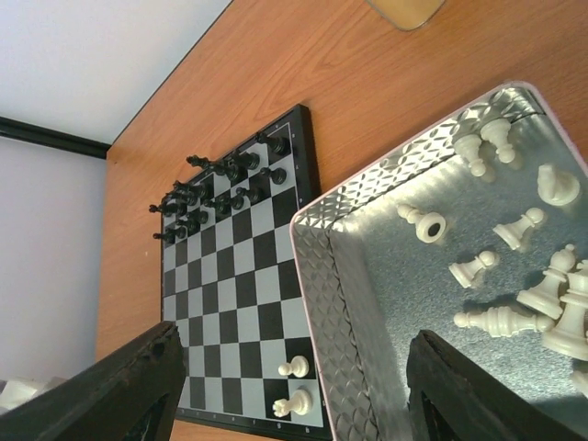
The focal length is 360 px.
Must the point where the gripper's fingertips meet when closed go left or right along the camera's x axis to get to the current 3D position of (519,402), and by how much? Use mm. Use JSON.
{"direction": "right", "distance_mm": 35}

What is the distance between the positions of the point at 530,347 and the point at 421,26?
9.02 inches

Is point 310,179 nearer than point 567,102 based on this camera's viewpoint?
No

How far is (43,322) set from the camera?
676 millimetres

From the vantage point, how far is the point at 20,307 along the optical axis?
25.98 inches

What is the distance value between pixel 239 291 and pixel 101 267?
49.4 centimetres

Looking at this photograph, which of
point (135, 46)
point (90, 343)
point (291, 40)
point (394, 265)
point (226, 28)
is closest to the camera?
point (394, 265)

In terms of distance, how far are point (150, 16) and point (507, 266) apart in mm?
566

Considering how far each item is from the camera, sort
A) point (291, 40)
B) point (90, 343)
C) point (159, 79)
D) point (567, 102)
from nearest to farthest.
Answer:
point (567, 102), point (291, 40), point (159, 79), point (90, 343)

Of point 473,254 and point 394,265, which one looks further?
point 394,265

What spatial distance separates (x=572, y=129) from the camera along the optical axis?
0.19m

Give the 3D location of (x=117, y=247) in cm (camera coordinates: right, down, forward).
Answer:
(-32.7, 5.3, 66.4)

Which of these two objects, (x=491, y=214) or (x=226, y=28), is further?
(x=226, y=28)

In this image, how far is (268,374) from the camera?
1.010 ft

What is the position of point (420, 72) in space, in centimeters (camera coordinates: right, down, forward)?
(9.3, -10.8, 26.3)

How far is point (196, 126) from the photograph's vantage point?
0.51 meters

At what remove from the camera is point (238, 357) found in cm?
34.0

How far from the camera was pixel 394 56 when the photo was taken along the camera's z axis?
0.28 m

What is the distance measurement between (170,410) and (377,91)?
27.0 cm

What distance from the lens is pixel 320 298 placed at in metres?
0.26

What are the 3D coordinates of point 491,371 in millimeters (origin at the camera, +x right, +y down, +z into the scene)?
(112, 86, 201)

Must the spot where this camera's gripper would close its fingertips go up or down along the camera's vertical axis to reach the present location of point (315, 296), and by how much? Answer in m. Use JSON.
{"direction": "down", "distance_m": 0.023}

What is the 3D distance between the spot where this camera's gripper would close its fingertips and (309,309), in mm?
155

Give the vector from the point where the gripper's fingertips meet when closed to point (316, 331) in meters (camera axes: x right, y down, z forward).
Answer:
(0.014, 0.043, 0.147)

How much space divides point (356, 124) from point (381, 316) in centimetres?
15.5

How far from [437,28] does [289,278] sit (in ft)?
0.73

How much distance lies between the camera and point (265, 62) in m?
0.41
